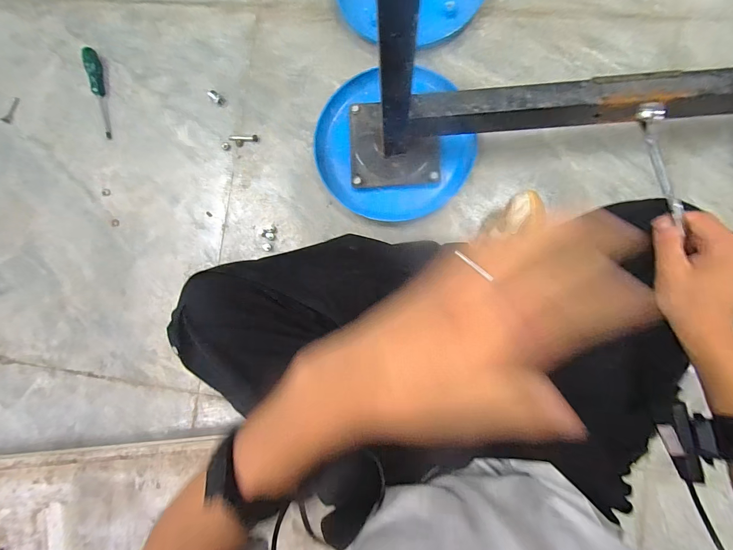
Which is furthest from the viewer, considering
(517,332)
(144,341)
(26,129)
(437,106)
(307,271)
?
(26,129)

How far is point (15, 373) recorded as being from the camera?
2.185 feet

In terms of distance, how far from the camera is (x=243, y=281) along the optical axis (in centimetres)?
35.9

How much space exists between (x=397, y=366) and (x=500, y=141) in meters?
0.541

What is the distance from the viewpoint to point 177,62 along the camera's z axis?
67.8 centimetres

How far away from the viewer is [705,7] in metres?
0.581

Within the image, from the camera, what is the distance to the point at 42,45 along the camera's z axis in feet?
2.283

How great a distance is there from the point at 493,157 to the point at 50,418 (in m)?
1.000

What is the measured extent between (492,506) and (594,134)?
56.2cm

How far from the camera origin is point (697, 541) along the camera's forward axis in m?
0.510

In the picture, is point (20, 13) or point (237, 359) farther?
point (20, 13)

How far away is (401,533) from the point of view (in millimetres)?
279

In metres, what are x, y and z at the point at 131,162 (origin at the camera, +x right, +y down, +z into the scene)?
(-0.500, -0.238, 0.673)

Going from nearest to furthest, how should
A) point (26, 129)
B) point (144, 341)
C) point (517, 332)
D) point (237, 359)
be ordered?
point (517, 332) < point (237, 359) < point (144, 341) < point (26, 129)

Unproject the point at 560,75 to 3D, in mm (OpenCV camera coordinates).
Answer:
(363, -374, 594)

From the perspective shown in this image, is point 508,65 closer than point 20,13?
Yes

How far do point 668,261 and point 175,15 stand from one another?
0.971m

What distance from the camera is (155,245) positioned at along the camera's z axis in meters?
0.648

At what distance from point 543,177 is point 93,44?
987 millimetres

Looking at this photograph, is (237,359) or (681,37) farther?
(681,37)

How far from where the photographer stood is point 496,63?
609 mm

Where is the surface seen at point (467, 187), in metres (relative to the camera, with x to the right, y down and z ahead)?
(0.184, -0.161, 0.581)

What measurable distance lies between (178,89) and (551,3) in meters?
0.767
